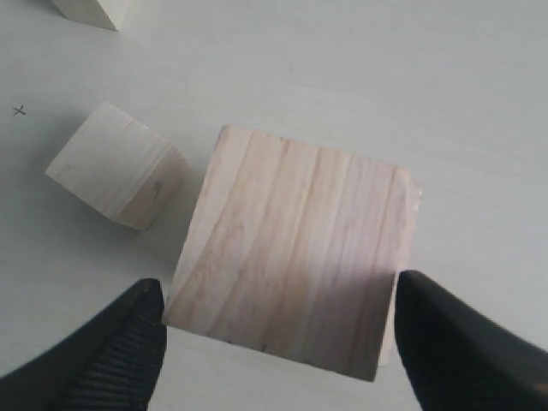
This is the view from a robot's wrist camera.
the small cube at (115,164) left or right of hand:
Left
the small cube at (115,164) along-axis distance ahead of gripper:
4.4 in
